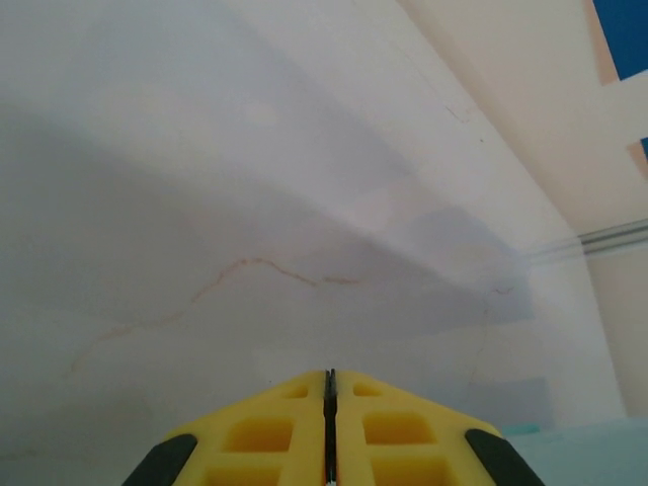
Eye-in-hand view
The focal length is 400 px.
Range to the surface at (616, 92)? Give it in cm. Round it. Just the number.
44
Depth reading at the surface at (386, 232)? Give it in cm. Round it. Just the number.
23
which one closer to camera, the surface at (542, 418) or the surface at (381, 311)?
surface at (381, 311)
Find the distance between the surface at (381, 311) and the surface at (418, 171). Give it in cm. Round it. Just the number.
12
